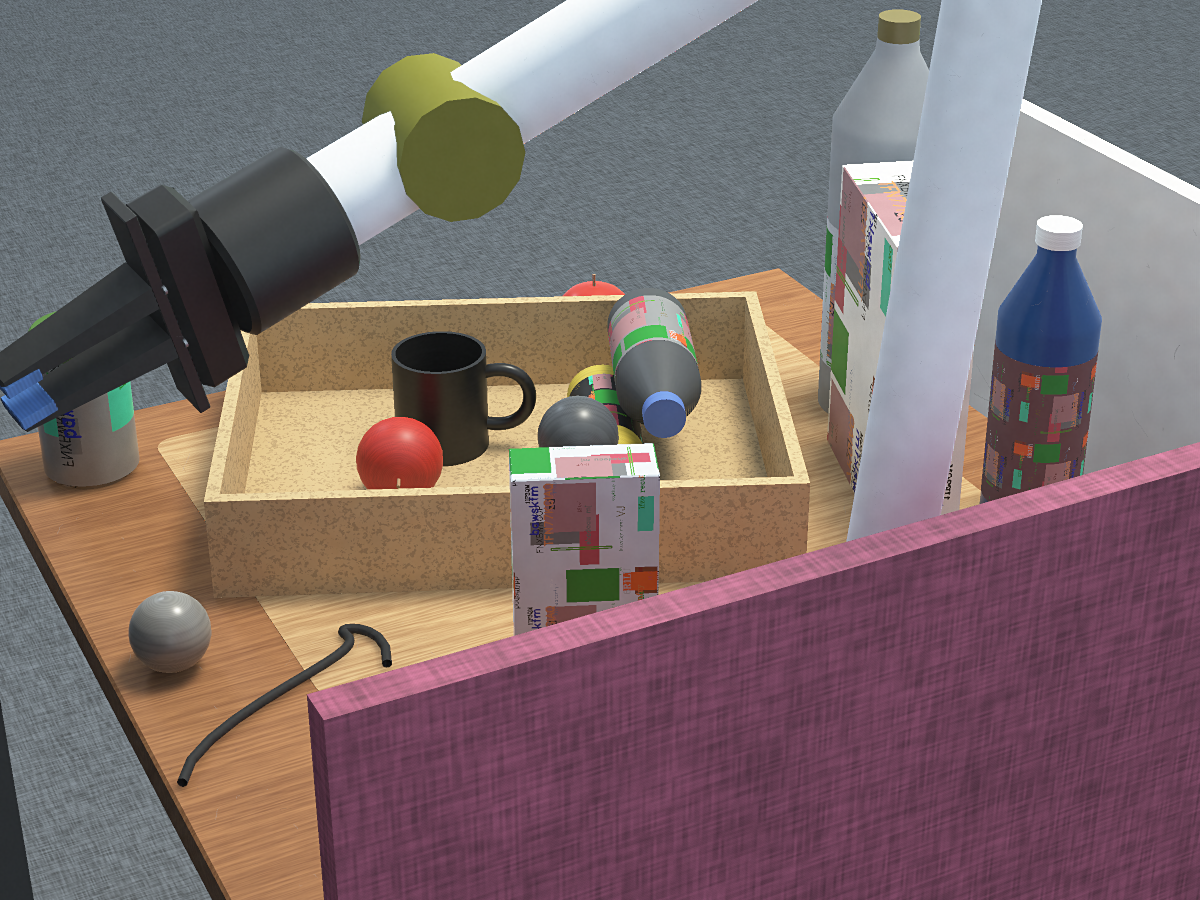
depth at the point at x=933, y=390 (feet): 3.6
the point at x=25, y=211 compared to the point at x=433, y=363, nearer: point at x=433, y=363
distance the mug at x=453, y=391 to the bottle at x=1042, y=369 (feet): 1.4
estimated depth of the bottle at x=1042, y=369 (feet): 4.8
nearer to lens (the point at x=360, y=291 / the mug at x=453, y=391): mug at x=453, y=391
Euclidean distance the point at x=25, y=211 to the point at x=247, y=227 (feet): 10.5
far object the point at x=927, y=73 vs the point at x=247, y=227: point at x=927, y=73
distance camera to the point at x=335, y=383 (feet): 5.6
